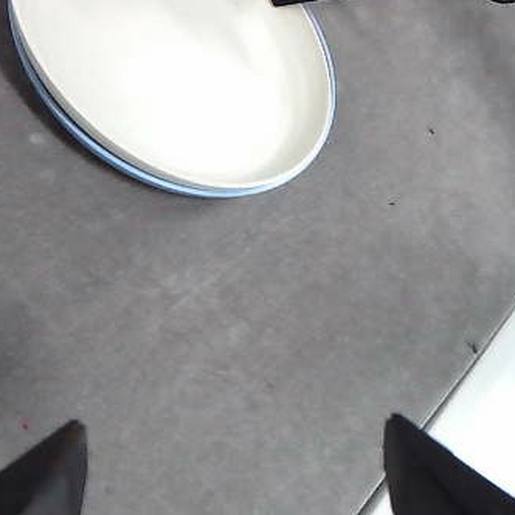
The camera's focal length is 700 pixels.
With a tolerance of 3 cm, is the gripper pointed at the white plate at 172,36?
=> No
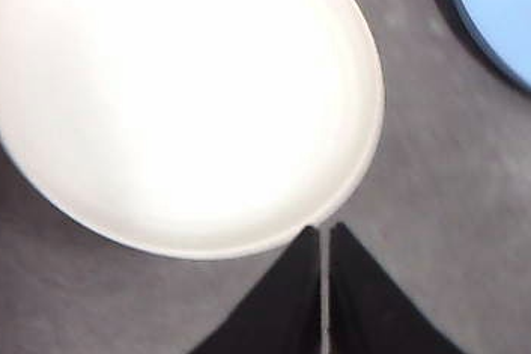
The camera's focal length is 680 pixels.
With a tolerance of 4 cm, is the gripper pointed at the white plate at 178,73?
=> No
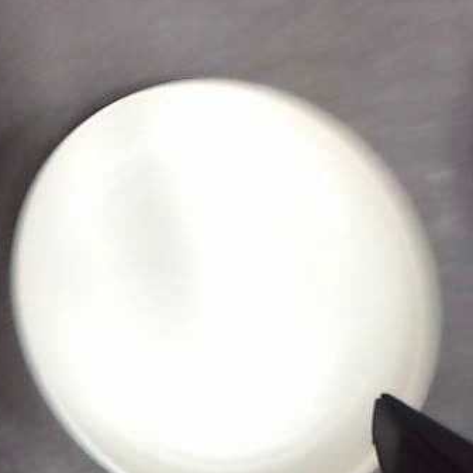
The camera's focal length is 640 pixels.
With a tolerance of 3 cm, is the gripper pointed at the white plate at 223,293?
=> No
